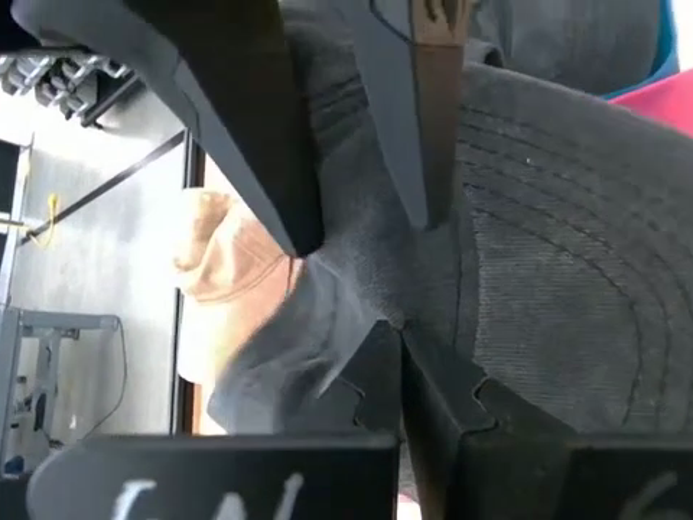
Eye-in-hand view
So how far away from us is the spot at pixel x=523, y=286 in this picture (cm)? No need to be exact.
11 cm
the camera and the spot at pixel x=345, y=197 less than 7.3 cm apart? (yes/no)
No
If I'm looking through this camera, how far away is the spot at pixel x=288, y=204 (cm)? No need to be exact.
12 cm
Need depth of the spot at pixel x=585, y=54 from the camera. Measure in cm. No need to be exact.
25 cm
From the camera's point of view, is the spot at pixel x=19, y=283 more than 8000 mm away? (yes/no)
No
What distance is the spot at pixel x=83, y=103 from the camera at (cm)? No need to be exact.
358 cm
